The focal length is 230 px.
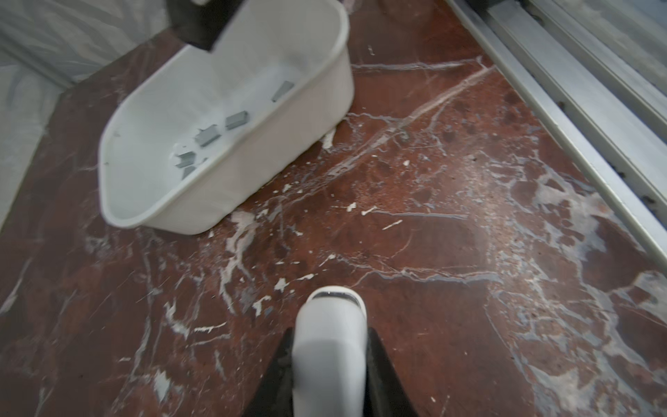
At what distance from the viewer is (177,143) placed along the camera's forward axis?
0.29m

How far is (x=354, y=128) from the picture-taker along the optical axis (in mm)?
220

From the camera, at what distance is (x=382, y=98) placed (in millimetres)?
222

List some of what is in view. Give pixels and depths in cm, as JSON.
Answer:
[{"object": "white stapler", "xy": [330, 360], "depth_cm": 7.0}, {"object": "white tub", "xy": [288, 145], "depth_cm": 19.9}]

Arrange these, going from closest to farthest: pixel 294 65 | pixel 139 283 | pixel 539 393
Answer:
pixel 539 393, pixel 139 283, pixel 294 65

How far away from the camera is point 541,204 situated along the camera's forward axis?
150mm

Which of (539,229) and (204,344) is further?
(204,344)

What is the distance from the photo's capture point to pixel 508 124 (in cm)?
17.5

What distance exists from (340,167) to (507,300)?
0.480 feet

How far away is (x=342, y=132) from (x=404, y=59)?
9.3 cm

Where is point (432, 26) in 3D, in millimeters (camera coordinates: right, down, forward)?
(100, -169, 234)

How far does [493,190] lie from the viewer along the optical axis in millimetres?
162

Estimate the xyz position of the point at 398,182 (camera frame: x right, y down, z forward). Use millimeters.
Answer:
(52, -18, 186)

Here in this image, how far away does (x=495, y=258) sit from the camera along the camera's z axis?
14.8 centimetres

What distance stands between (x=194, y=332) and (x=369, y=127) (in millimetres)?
225

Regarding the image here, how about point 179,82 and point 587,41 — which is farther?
point 179,82

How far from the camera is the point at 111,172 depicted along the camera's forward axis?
0.22 meters

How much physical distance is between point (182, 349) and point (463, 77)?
322mm
